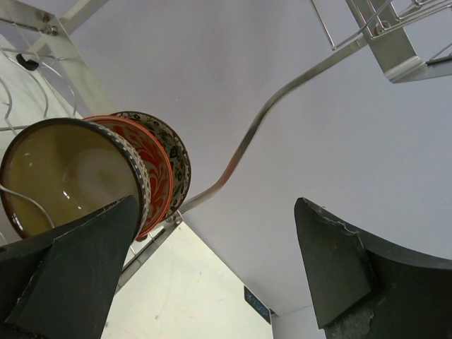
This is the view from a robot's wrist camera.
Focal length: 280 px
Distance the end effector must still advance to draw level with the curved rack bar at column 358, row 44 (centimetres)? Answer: 17.1 cm
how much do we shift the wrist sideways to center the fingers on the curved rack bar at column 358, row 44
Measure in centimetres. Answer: 12.7 cm right
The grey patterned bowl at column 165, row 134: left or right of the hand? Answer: left
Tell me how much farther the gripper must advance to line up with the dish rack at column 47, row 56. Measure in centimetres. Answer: 21.9 cm
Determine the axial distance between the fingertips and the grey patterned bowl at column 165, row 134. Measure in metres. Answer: 0.114 m
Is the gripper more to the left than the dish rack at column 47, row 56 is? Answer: no
